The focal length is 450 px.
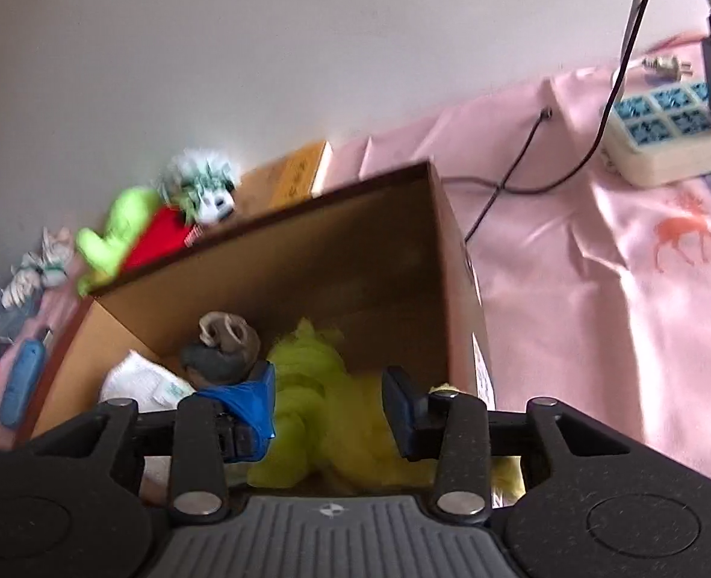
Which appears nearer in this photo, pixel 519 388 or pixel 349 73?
pixel 519 388

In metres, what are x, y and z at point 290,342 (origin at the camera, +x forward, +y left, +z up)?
(0.269, 0.039, -0.033)

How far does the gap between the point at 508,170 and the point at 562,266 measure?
12.3cm

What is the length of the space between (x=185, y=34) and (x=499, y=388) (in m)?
0.506

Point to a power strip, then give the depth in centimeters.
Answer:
[695,136], 24.9 centimeters

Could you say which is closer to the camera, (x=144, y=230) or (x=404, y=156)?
(x=404, y=156)

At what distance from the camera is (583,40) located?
1.317 feet

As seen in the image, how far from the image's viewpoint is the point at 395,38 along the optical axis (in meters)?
0.439

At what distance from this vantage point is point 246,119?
53.6cm

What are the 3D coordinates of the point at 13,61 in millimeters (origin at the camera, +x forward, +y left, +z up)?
(461, 518, 340)

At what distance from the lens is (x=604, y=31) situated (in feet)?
1.271

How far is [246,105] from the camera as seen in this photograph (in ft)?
1.708

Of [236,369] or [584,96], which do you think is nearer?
[236,369]

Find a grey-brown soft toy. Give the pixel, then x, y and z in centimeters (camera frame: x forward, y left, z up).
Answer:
[223, 347], at (32.4, 9.9, -4.5)

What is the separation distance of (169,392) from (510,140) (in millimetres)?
371

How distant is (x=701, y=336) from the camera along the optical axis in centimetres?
20.0

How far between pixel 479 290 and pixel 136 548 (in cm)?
28.4

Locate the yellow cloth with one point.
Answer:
(364, 450)

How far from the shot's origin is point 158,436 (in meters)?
0.086

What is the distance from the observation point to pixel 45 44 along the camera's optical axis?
0.446 meters
